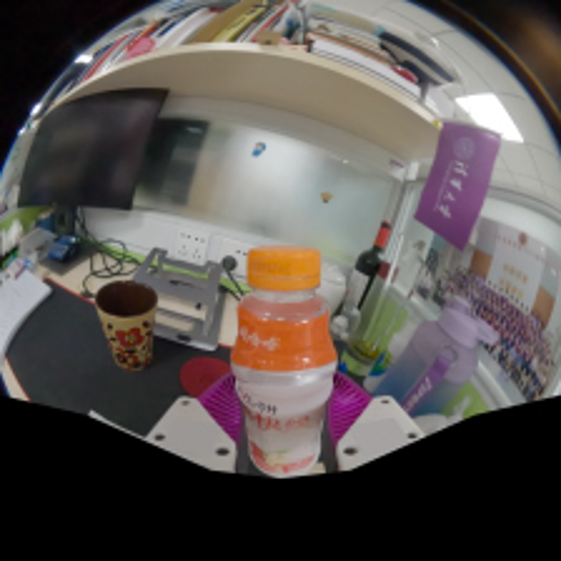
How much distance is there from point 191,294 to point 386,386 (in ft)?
1.196

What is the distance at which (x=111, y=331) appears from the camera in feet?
0.617

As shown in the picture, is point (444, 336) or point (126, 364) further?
point (126, 364)

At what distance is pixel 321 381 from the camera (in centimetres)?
9.4

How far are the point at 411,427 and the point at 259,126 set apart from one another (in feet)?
1.852

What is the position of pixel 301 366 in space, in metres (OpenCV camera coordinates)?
(0.009, 0.038, 0.089)

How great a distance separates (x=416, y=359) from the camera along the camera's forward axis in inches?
8.47

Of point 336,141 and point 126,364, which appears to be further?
point 336,141

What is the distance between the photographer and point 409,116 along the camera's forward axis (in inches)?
9.14

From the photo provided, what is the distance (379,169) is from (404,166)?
0.265 ft

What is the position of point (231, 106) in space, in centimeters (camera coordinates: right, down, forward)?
(-12.0, -41.4, 38.8)

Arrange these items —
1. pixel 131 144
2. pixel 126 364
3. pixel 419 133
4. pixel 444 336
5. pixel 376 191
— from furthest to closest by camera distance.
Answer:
pixel 376 191 → pixel 131 144 → pixel 419 133 → pixel 126 364 → pixel 444 336

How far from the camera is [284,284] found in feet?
0.291

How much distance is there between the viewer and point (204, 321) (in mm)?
384

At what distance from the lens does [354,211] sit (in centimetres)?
52.2

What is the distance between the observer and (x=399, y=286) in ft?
1.382

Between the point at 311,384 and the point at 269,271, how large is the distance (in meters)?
0.054

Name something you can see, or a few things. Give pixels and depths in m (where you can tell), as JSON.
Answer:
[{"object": "patterned paper cup", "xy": [126, 321], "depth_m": 0.190}, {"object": "dark table", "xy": [71, 371]}, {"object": "purple banner", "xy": [457, 181]}, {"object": "small plastic bottle", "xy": [281, 356], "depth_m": 0.089}]
